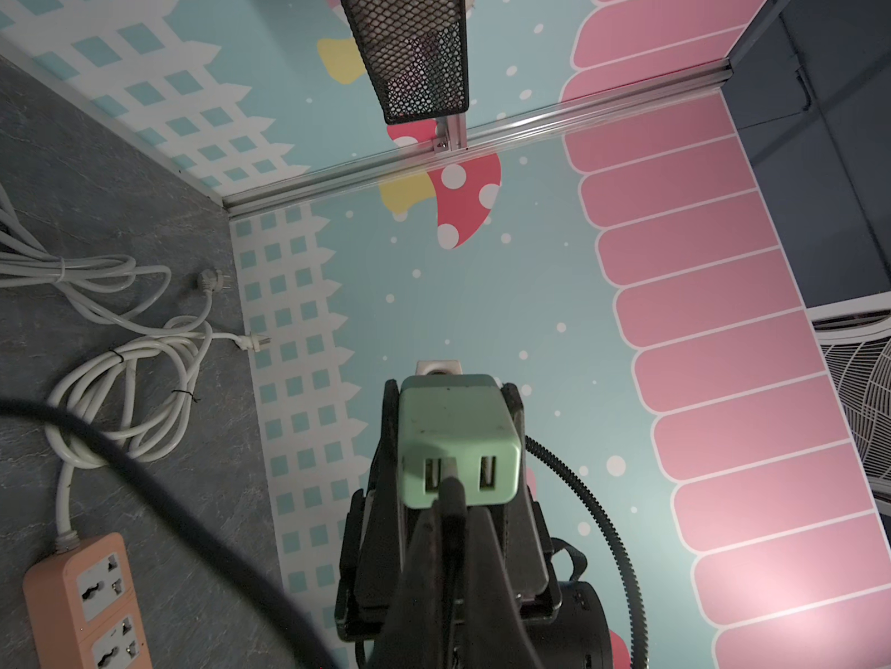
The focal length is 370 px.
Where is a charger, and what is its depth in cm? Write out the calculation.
Position in the image: (459, 428)
Edge pixels: (397, 442), (522, 440)
Apparent size = sqrt((522 - 397)**2 + (442 - 440)**2) = 125 px
True size ~ 4.1 cm
Depth = focal length * true size / apparent size = 370 * 4.1 / 125 = 12.1 cm
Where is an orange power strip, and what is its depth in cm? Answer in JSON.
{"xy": [86, 596], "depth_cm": 28.5}
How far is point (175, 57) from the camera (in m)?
0.436
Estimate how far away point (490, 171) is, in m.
0.708
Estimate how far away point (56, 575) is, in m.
0.270
